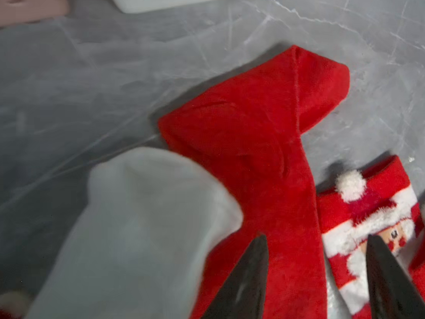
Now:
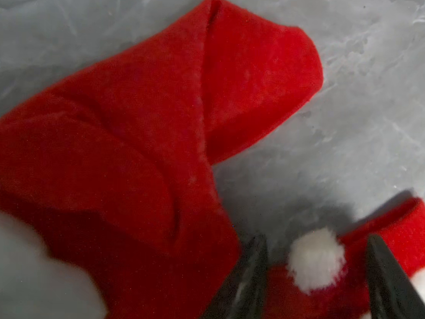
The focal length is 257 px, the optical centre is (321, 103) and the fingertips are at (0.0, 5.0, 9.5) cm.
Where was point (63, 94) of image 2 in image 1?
[220, 94]
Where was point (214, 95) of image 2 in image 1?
[299, 98]
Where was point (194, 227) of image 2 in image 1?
[293, 168]
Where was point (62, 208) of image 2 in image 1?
[234, 155]
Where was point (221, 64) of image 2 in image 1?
[302, 81]
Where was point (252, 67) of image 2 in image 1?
[321, 83]
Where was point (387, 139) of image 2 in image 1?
[378, 127]
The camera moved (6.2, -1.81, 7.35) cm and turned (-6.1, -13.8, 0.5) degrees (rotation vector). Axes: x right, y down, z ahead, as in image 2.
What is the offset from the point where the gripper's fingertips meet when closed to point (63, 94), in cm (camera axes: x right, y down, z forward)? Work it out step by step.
In image 1: (220, 94)
Lens distortion: small
With the camera's turn undone = (220, 94) rotated by (6.1, 13.8, -0.5) degrees = (286, 68)
Disparity in x = 286 - 63 = 223 px
Pixels from centre = 286 - 321 = -35 px
Depth = (focal length * move right - pixels from centre * move ahead) / disparity = (257 * 6.2 - (-35) * 7.35) / 223 = (1593.4 - (-257.25)) / 223 = 1850.65 / 223 = 8.3 cm
Right of the camera = (x - centre x) * depth / focal length = (63 - 321) * 8.3 / 257 = -8.3 cm
Down from the camera = (y - centre y) * depth / focal length = (94 - 103) * 8.3 / 257 = -0.3 cm
From the fingertips = (right, down, depth) - fingertips = (-8.3, -0.3, 8.3) - (0.0, 5.0, 9.5) = (-8.3, -5.3, -1.2) cm
Would the fingertips close on that exact spot? no
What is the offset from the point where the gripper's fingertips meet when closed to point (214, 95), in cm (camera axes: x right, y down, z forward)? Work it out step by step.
In image 1: (299, 98)
Lens distortion: small
With the camera's turn undone = (299, 98) rotated by (6.1, 13.8, -0.5) degrees = (361, 70)
Disparity in x = 361 - 214 = 147 px
Pixels from centre = 361 - 321 = 40 px
Depth = (focal length * move right - pixels from centre * move ahead) / disparity = (257 * 6.2 - 40 * 7.35) / 147 = (1593.4 - 294) / 147 = 1299.4 / 147 = 8.8 cm
Right of the camera = (x - centre x) * depth / focal length = (214 - 321) * 8.8 / 257 = -3.7 cm
Down from the camera = (y - centre y) * depth / focal length = (95 - 103) * 8.8 / 257 = -0.3 cm
From the fingertips = (right, down, depth) - fingertips = (-3.7, -0.3, 8.8) - (0.0, 5.0, 9.5) = (-3.7, -5.3, -0.7) cm
Would the fingertips close on that exact spot? no
